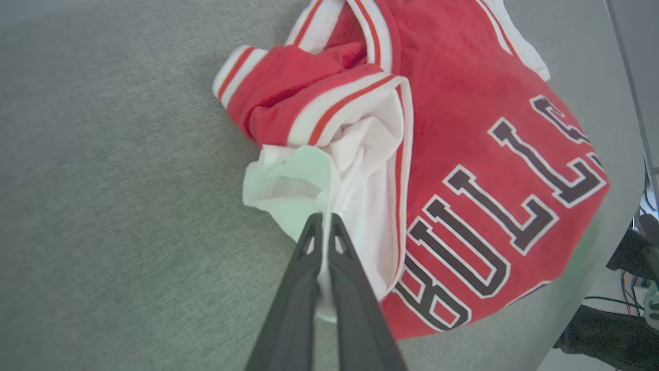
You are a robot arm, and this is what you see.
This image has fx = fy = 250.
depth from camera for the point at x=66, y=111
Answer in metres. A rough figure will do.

0.13 metres.

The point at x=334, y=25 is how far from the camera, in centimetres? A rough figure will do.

17 centimetres.

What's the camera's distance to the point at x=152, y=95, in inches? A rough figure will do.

6 inches.

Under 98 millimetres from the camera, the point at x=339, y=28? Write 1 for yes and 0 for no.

0

